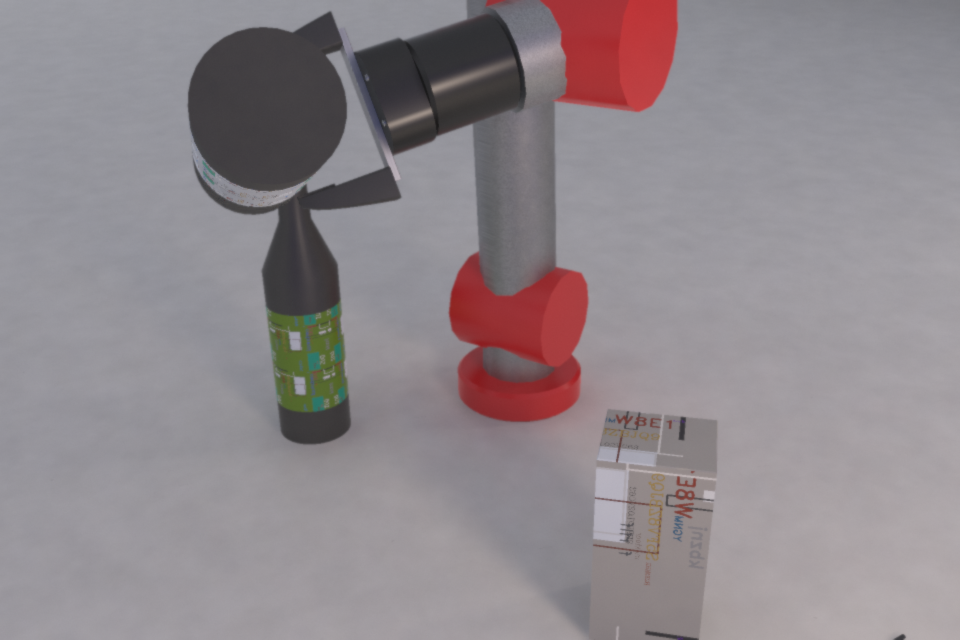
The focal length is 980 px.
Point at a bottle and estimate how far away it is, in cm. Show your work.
Pixel: (306, 329)
Edge pixels: (267, 318), (341, 310)
Apparent span = sqrt((341 - 267)^2 + (318 - 310)^2) = 74 px
True span ≈ 7.3 cm
Depth = focal length * true span / apparent span = 980 * 7.3 / 74 = 96.7 cm
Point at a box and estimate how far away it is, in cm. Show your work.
Pixel: (652, 526)
Edge pixels: (594, 524), (710, 529)
Apparent span = sqrt((710 - 594)^2 + (529 - 524)^2) = 116 px
True span ≈ 8.3 cm
Depth = focal length * true span / apparent span = 980 * 8.3 / 116 = 70.1 cm
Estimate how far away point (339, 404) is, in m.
1.032
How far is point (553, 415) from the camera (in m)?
1.071
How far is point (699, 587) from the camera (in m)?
0.728
